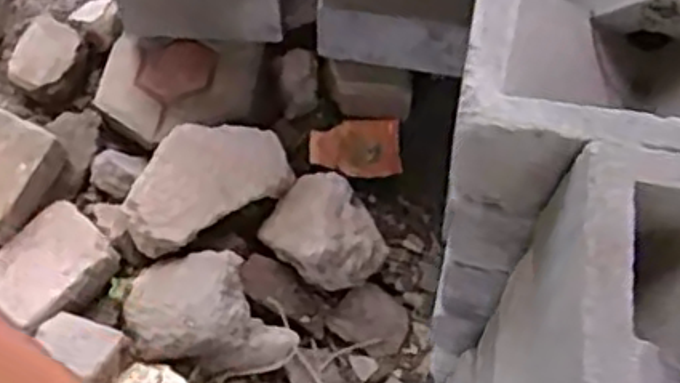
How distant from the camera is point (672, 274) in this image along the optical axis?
0.462 m

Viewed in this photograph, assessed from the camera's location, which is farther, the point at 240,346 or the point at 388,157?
the point at 388,157

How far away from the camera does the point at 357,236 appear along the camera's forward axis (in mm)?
1040

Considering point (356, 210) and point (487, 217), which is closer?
point (487, 217)

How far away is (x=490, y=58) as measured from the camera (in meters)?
0.492

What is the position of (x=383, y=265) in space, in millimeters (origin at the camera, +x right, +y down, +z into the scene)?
(51, 87, 1082)

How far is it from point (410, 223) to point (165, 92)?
0.345 meters

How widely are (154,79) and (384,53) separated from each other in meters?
0.289

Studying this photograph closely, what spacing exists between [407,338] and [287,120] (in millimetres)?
319

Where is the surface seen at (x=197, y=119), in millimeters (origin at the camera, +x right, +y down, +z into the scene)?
(-173, -87, 1124)

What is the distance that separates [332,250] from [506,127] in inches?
21.91

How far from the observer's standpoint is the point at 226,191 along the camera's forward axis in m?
1.047

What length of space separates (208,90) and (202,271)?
0.241 metres

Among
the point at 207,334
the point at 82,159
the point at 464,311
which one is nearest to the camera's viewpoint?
the point at 464,311

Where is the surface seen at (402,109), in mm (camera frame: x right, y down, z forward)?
(79, -104, 1183)

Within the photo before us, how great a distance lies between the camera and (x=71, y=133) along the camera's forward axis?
1.152 meters

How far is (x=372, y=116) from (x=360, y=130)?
0.079ft

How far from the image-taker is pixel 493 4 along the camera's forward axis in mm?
508

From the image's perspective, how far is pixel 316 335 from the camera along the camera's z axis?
3.478 feet

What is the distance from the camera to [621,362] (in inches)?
15.72

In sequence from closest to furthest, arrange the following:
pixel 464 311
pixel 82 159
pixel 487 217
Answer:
1. pixel 487 217
2. pixel 464 311
3. pixel 82 159

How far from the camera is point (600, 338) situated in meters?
0.400
